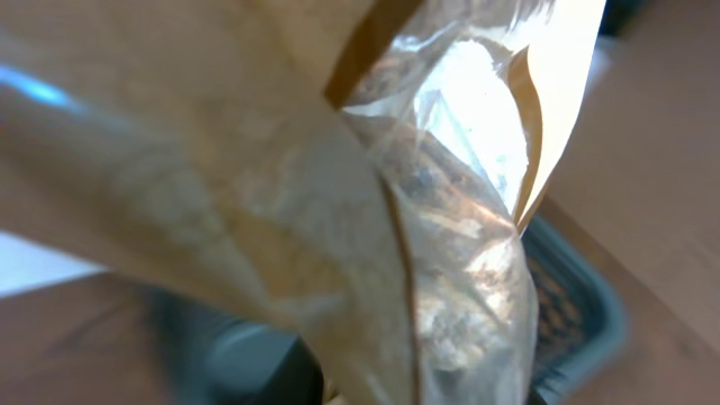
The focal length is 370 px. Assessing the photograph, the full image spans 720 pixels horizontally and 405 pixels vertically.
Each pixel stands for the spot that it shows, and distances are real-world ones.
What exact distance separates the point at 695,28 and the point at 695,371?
26.70 inches

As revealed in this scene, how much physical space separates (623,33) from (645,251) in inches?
19.78

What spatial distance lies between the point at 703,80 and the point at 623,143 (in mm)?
179

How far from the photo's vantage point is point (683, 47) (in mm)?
730

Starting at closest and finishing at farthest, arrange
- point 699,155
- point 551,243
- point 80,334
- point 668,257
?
point 551,243
point 80,334
point 699,155
point 668,257

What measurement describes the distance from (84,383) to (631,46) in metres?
1.151

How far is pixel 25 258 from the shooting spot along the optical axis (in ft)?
1.541

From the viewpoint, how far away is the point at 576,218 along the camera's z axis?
38.28 inches

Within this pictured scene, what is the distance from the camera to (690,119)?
0.742 meters

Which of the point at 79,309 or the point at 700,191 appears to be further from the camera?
the point at 700,191

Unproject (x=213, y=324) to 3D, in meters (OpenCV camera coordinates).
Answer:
(-0.218, 0.177, 0.531)

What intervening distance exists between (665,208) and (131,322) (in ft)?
3.466

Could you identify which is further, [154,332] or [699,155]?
[699,155]

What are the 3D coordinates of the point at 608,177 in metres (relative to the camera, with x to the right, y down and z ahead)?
(0.604, -0.063, 0.890)

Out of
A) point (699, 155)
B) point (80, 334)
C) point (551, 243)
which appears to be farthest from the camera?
point (699, 155)

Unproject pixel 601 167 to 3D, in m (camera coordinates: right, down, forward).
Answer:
(0.592, -0.089, 0.898)

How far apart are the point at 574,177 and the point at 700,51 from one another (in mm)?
352

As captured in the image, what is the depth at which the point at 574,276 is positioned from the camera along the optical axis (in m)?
0.426

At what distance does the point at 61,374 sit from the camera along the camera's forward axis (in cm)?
44.6

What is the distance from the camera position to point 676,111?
75.7 centimetres

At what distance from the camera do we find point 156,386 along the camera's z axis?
1.519 ft

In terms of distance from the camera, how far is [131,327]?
0.504 meters

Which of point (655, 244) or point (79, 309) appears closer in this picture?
point (79, 309)
